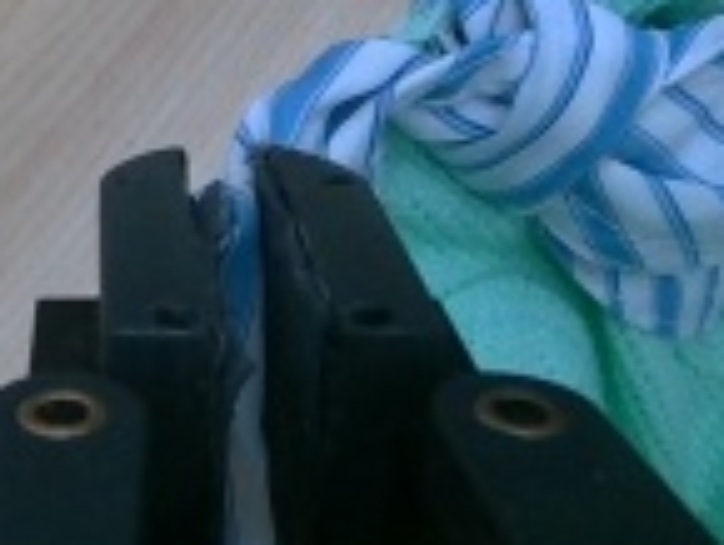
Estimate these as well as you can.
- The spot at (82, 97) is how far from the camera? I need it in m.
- 0.210 m
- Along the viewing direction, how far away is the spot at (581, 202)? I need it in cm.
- 11.9 cm
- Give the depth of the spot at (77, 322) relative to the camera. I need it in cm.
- 8.7 cm
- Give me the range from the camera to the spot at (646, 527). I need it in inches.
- 2.6 in
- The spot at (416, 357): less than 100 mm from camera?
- Yes
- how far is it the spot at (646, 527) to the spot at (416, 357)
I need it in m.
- 0.018 m
